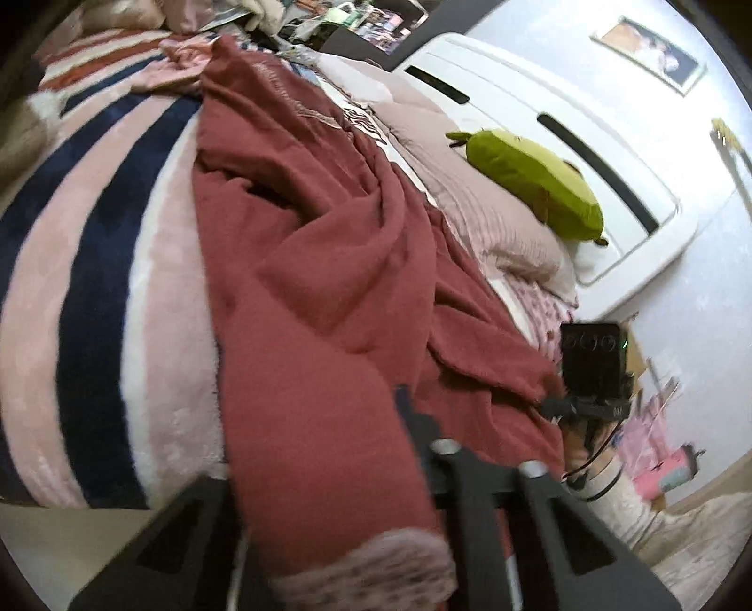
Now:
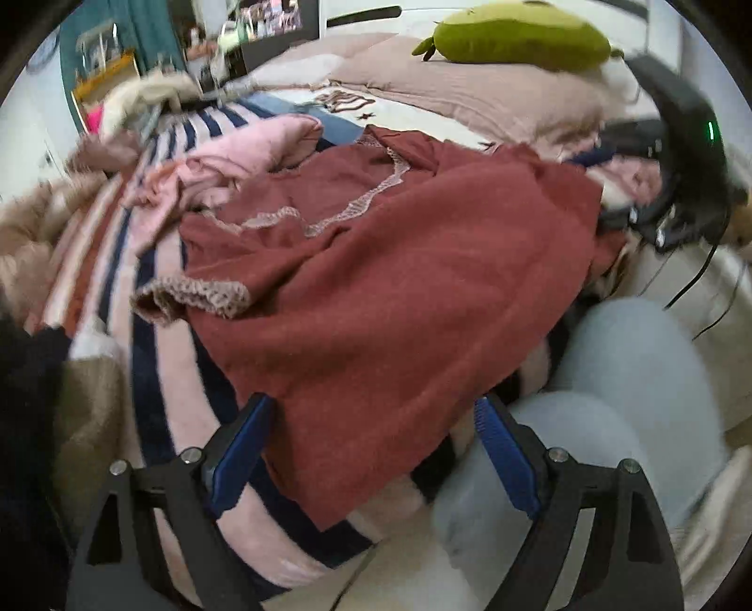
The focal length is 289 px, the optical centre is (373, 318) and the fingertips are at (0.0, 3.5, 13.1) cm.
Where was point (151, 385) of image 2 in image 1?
[54, 178]
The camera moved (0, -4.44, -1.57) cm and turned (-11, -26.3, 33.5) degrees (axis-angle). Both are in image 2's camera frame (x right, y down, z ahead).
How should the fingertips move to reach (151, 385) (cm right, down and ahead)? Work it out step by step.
Same point in image 1: (54, 178)
Lens distortion: too large to triangulate
Depth ~ 16.2 cm
Right of the camera ~ -16.5 cm
Down from the camera ~ 5.0 cm
Offset = (right, down, depth) - fingertips = (-16.5, 5.0, 16.2) - (0.0, 3.5, 13.1) = (-16.5, 1.5, 3.1) cm
Between the fingers? no
